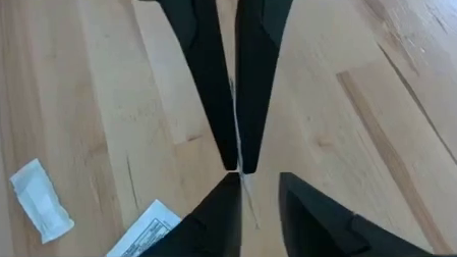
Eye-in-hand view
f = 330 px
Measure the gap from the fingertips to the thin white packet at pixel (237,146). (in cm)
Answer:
1.9
